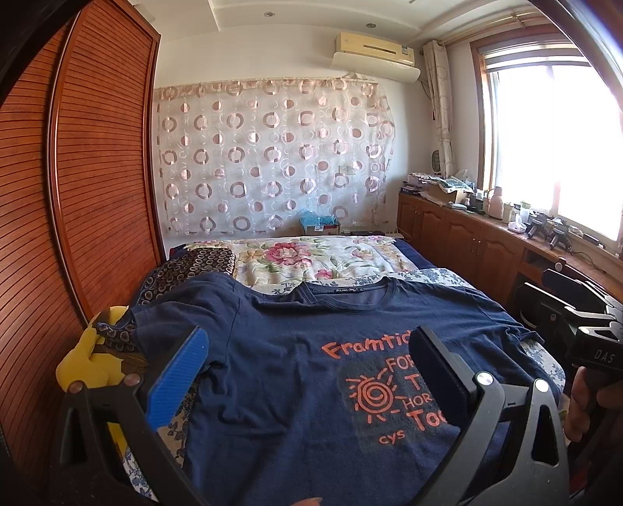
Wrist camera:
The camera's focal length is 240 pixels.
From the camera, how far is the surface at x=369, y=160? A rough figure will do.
207 cm.

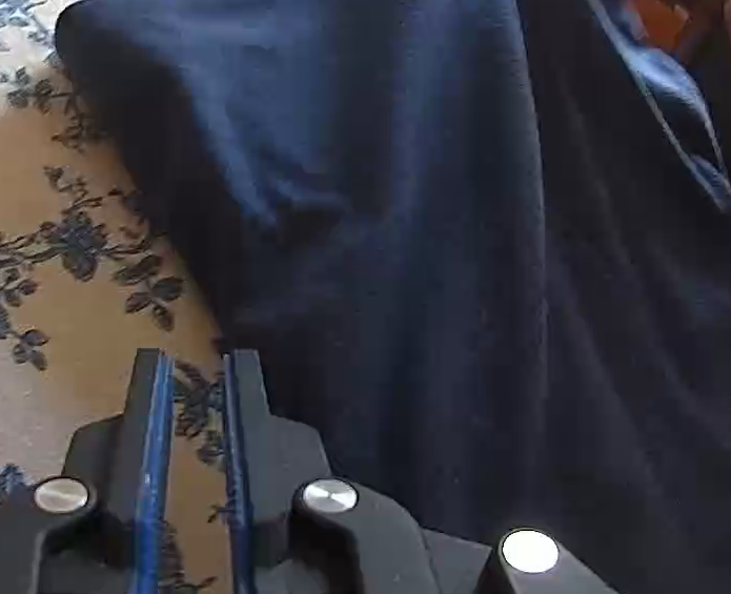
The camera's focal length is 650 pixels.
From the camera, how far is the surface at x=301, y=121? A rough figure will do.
18 cm.

